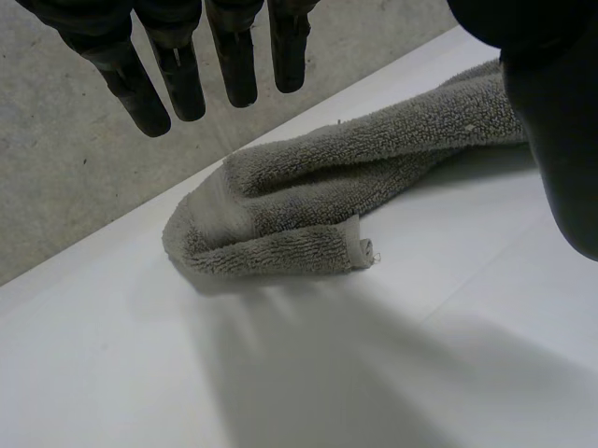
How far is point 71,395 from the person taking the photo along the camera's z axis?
221 mm

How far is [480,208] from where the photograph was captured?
213 millimetres

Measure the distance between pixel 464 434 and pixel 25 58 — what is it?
64.0 cm

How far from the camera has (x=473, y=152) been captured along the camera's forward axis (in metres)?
0.268

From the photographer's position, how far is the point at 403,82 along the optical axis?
0.569 m

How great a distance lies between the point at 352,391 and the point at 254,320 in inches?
3.08

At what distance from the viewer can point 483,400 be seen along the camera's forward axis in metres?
0.127

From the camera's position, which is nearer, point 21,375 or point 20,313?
point 21,375

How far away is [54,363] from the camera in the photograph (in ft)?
0.865

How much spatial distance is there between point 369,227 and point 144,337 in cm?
16.6

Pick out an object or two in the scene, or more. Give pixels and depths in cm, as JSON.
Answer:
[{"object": "folded towel", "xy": [318, 206], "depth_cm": 24.3}]

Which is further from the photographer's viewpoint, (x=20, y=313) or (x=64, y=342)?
(x=20, y=313)

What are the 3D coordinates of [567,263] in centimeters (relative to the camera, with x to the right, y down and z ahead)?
(12.0, 1.6, 16.2)

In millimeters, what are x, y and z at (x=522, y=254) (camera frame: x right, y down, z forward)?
(107, 13, 175)

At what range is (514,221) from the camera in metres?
0.195

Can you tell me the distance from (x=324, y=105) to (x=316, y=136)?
1.460 ft

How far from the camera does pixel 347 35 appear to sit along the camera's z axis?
27.60 inches

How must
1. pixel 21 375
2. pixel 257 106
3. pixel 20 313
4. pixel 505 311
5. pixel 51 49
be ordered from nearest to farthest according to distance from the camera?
1. pixel 505 311
2. pixel 21 375
3. pixel 20 313
4. pixel 51 49
5. pixel 257 106
